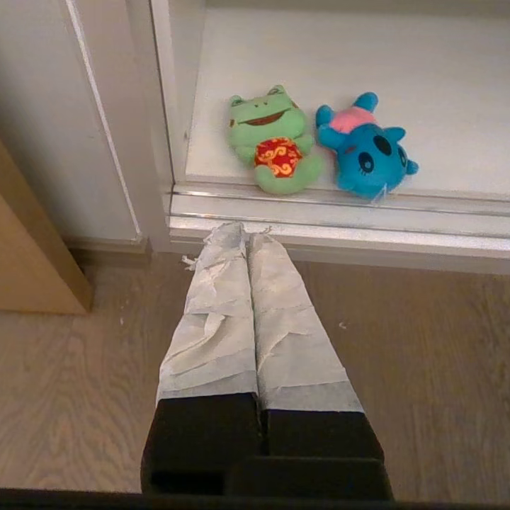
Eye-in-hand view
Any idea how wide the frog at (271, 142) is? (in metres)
0.115 meters

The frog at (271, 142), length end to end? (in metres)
0.167 meters

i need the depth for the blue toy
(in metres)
0.679 meters

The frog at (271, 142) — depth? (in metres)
0.718 meters

